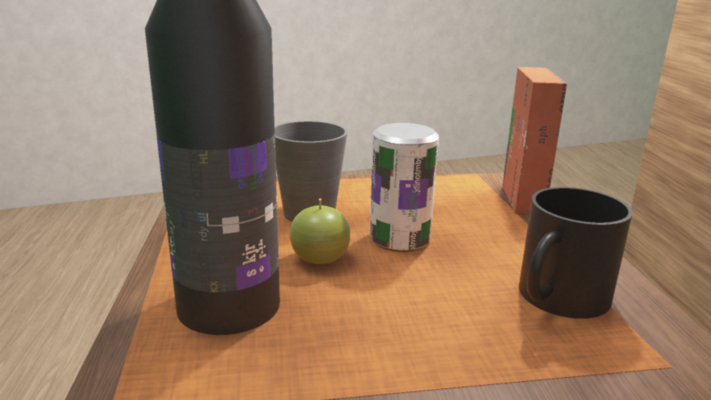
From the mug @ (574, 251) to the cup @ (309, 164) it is 283 mm.
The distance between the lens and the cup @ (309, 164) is 623 mm.
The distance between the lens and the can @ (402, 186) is 572 mm.
